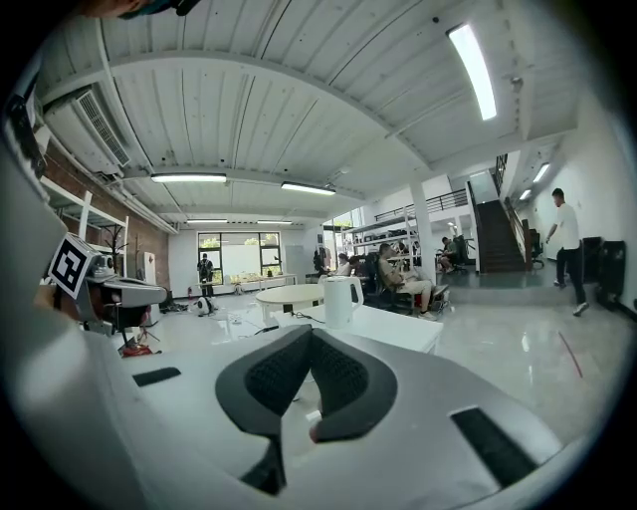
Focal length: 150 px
**Question:** How far is the spot at (x=402, y=153) away from the kettle at (x=338, y=300)?
**Answer:** 2.26m

**Question:** Could you estimate how far the spot at (x=402, y=153) is from the camera?
**Answer:** 1.68m

**Question:** How far back from the lens is the kettle at (x=338, y=300)?
**Answer:** 0.58m

**Question:** Next: the spot at (x=408, y=137) or the spot at (x=307, y=250), which is closer to the camera?
**Answer:** the spot at (x=408, y=137)

**Question:** How far off is the spot at (x=244, y=269) from whoever took this picture?
**Answer:** 3.80m

**Question:** depth from camera for the spot at (x=252, y=192)
**Answer:** 2.59m

